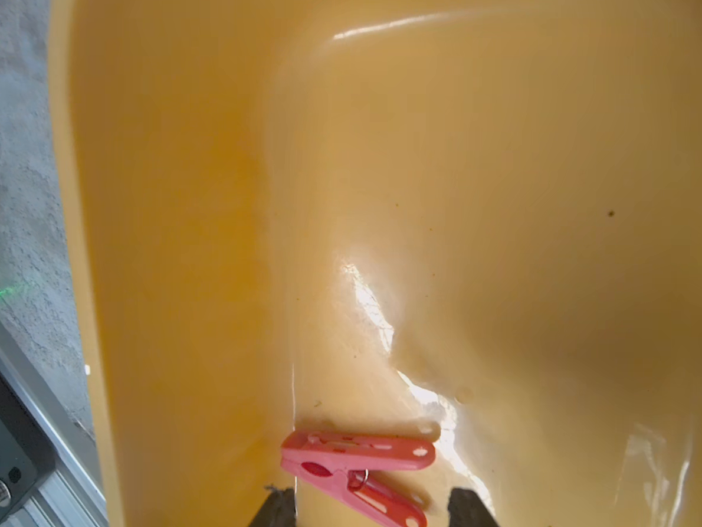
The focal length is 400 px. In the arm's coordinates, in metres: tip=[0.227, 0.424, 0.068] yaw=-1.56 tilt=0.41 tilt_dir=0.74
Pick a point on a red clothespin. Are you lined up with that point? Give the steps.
Red clothespin: at (327, 459)
Where the gripper would land: (412, 412)
Offset right in the picture ≈ -0.029 m
Offset up in the picture ≈ -0.018 m
Picture right, in the arm's axes = (cos(yaw), sin(yaw)) = (cos(-1.56), sin(-1.56)) = (0.011, -1.000)
Picture up, in the arm's axes = (-sin(yaw), cos(yaw)) = (1.000, 0.011)
Move = offset right * picture right + offset up * picture up = -0.029 * (0.011, -1.000) + (-0.018) * (1.000, 0.011) = (-0.018, 0.029) m
Goal = tip + move = (0.227, 0.424) + (-0.018, 0.029) = (0.209, 0.453) m
Length of the move = sqrt((-0.018)^2 + 0.029^2) = 0.034 m
Lined up (within 0.02 m)? 0.034 >= 0.02, so no
